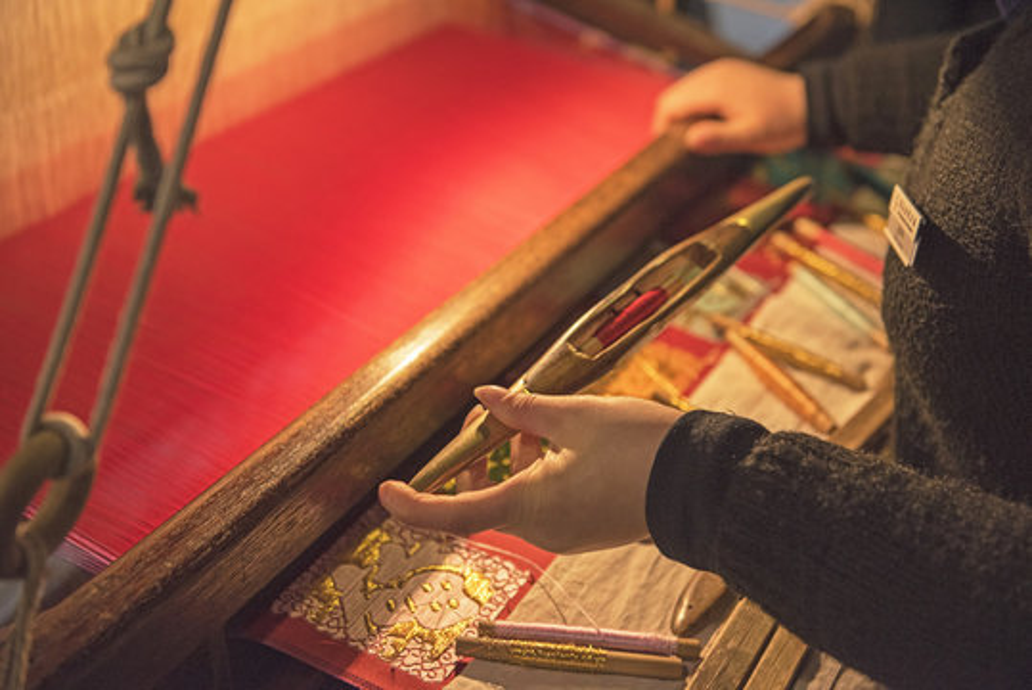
* **depth separation the sweater cuff seen at (695, 483) to the weaving tool seen at (621, 322):** 6.0 in
* **depth separation the wooden stick seen at (571, 658) to point (690, 207):** 19.4 in
* **depth separation the white tag on sweater seen at (904, 227) to point (778, 98):** 13.9 in
* **point (251, 110) range from camera:** 62.6 in
* **point (941, 413) distance to camera:** 43.2 in
* **the weaving tool seen at (621, 322)–the wooden stick seen at (571, 658) distance:** 9.1 in
* **the white tag on sweater seen at (904, 227) to the sweater cuff seen at (695, 483) straight line:** 11.1 in
